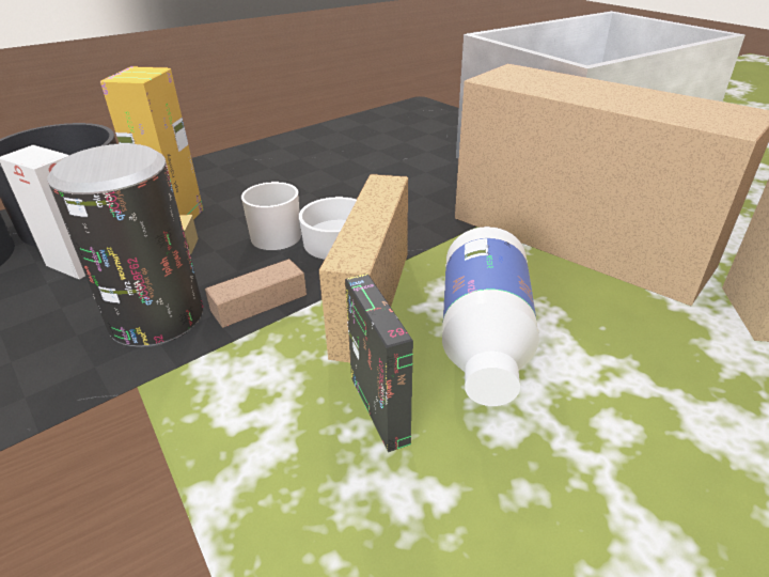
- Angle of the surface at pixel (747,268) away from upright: 0°
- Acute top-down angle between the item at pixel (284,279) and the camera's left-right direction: 35°
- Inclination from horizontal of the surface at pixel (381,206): 0°
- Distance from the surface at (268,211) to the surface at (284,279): 8 cm
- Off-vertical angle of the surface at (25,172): 1°
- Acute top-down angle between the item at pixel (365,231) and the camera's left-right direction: 79°
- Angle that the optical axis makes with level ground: 36°
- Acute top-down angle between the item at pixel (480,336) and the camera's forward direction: 7°
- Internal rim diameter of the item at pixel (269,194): 4 cm
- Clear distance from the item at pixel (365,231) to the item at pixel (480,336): 4 cm
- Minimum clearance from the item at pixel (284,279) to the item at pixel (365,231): 4 cm
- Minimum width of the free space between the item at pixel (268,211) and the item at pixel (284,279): 5 cm
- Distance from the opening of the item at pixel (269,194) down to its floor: 4 cm
